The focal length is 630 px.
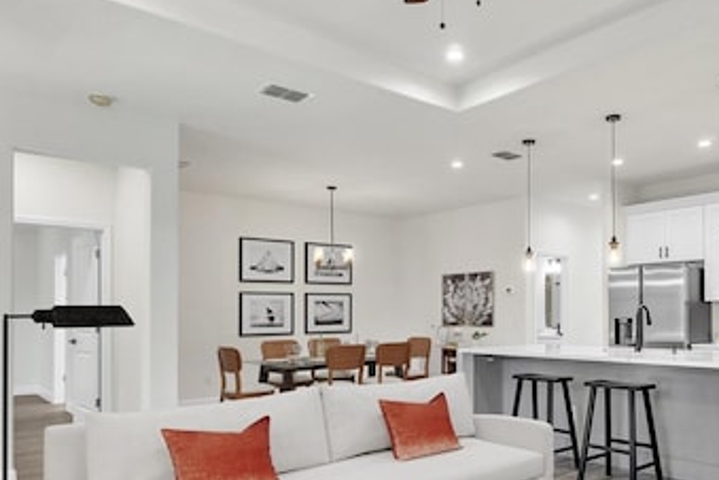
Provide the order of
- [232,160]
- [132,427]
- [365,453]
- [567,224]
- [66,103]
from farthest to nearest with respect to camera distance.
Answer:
[567,224] → [232,160] → [66,103] → [365,453] → [132,427]

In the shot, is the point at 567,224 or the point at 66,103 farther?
the point at 567,224

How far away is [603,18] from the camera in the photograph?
380cm

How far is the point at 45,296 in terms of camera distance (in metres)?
9.93

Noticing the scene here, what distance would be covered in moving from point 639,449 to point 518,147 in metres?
2.95

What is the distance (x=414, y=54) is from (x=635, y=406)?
2962 mm

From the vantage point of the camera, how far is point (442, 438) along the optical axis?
11.3ft

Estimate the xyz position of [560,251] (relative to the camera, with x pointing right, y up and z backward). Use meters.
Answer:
(2.70, -0.16, -8.08)

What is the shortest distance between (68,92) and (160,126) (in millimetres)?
704

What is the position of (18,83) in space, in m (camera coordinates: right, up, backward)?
(-2.27, 1.02, -4.88)

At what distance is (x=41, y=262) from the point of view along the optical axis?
10.00m

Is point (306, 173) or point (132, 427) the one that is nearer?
point (132, 427)

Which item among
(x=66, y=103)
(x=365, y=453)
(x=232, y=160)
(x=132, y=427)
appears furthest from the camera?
(x=232, y=160)

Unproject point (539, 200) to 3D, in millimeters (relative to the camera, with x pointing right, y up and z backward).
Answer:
(2342, 496, -7938)

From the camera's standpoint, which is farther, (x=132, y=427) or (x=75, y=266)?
(x=75, y=266)

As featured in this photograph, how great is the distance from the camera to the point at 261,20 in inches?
160

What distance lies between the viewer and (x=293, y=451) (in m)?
3.16

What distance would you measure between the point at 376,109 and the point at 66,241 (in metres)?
5.38

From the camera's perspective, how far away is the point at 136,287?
18.8 ft

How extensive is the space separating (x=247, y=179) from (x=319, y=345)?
2215mm

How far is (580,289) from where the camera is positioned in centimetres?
815

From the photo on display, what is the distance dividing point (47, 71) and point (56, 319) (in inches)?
112

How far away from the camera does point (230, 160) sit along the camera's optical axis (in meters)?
6.91
